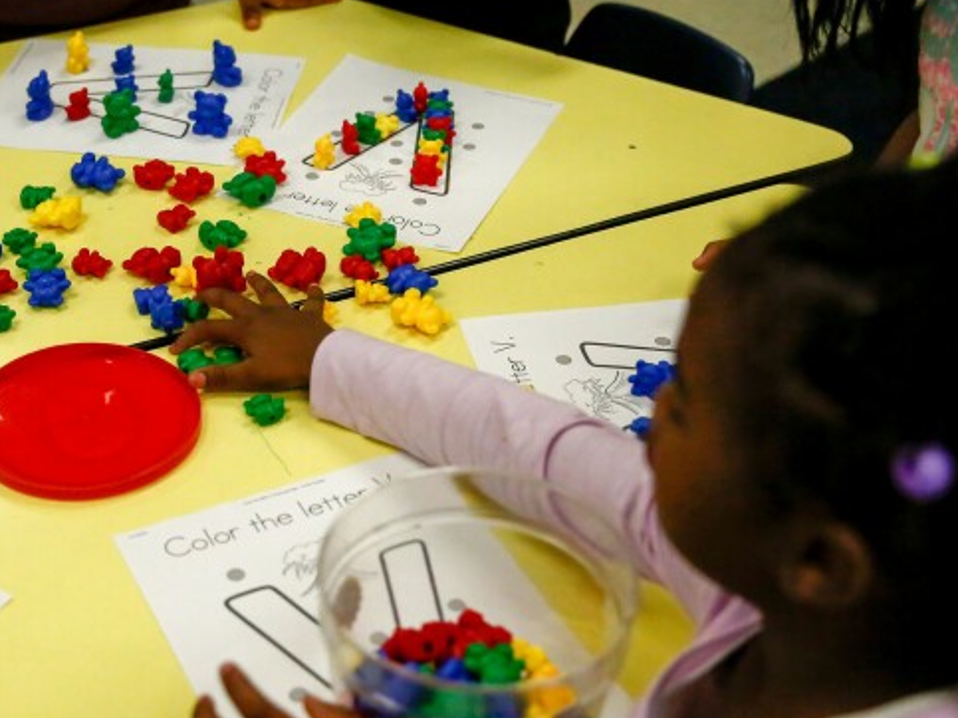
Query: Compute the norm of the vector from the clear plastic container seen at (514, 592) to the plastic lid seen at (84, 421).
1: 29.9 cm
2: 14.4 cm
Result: 1
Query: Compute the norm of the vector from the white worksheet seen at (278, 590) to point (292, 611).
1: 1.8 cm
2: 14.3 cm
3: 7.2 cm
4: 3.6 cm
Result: 1
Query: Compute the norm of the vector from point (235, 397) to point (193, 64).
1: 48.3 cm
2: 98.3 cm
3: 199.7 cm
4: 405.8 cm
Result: 1
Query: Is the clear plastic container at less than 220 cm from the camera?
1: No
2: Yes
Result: 2
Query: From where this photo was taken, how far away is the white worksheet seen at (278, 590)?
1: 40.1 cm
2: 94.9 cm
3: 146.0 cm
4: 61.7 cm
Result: 2
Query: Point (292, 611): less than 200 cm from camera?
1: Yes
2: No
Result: 1
